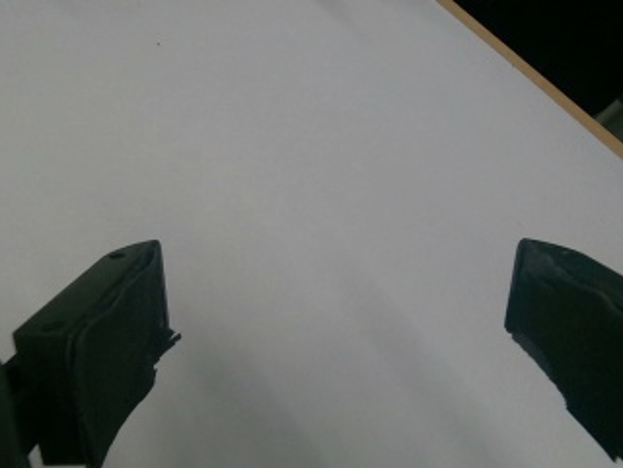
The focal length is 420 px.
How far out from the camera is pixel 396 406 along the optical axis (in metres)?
0.152

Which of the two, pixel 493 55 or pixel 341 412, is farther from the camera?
pixel 493 55

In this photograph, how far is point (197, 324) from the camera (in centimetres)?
14.2

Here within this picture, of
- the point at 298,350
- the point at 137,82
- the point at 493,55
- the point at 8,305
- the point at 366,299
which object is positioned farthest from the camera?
the point at 493,55

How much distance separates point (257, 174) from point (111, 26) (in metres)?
0.114

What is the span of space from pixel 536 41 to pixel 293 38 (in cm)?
159.3

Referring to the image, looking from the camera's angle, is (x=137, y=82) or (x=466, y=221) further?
(x=466, y=221)

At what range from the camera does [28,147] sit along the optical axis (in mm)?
156

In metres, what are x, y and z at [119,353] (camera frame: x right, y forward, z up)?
(-0.032, 0.068, -0.020)

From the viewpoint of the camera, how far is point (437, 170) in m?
0.246

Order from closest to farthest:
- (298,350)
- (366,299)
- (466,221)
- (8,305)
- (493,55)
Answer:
(8,305) < (298,350) < (366,299) < (466,221) < (493,55)

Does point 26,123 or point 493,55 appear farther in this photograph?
point 493,55

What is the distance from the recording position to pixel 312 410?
0.140 m

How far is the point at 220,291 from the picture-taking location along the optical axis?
152 mm

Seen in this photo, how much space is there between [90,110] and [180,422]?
0.133m

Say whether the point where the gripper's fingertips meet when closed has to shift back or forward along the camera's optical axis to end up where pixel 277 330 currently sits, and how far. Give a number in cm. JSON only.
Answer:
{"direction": "forward", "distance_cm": 3.9}

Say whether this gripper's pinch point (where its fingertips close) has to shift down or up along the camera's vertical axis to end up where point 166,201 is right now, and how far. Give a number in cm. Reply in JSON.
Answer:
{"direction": "up", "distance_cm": 1.9}

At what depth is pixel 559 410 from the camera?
0.583ft

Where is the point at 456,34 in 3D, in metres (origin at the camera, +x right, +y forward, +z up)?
(0.131, 0.383, 0.180)

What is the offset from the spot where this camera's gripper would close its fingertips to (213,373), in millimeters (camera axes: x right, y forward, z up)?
(-37, 22, -38)

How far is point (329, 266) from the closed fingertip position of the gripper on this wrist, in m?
0.065

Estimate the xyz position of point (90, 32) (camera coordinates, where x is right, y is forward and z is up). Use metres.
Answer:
(-0.109, 0.205, 0.100)

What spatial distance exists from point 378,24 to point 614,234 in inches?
8.90

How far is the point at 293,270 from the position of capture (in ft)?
0.553

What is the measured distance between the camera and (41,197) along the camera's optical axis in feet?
0.481

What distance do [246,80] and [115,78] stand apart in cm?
6.7

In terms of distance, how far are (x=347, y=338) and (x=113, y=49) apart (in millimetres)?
176
